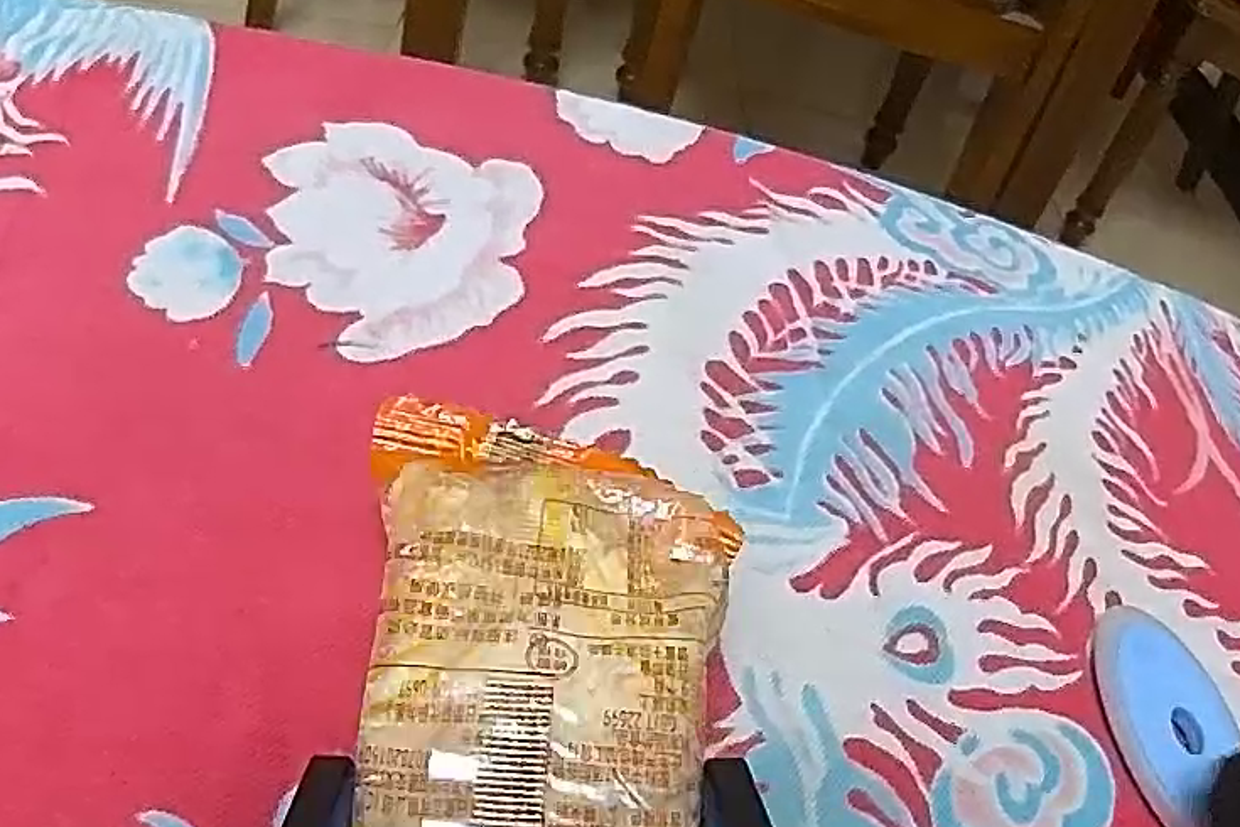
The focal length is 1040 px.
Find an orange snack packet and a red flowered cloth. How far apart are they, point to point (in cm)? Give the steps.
Orange snack packet: at (544, 797), depth ≈ 10.9 cm
Red flowered cloth: at (85, 446), depth ≈ 15.9 cm
Difference across the image ≈ 8.6 cm
Depth difference = 15.9 − 10.9 = 5.0 cm
Straight-line distance = √(difference across the image² + depth difference²) = √(8.6² + 5.0²) = 9.9 cm
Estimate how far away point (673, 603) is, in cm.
12.8
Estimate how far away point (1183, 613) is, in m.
0.179
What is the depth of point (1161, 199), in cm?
148.3
